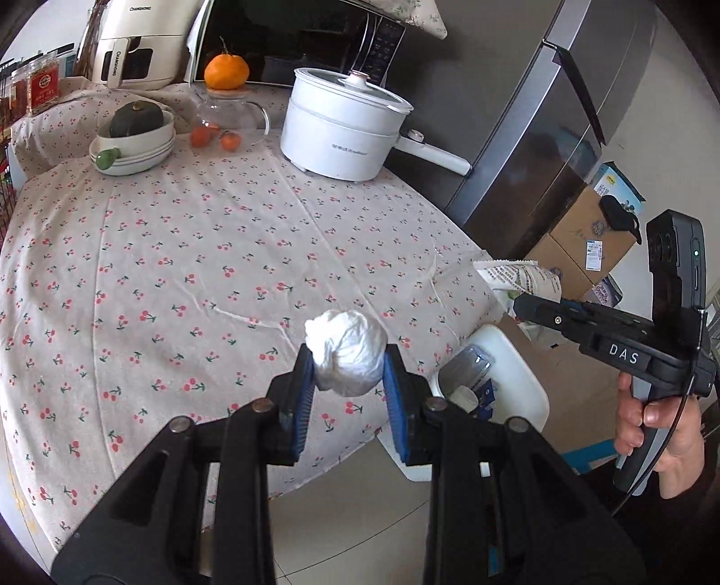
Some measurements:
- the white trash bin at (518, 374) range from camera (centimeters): 43.2
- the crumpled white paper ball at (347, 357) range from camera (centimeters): 11.6
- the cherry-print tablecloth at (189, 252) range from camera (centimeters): 28.2
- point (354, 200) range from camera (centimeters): 47.1
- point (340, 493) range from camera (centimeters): 41.3
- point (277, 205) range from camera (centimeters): 39.3
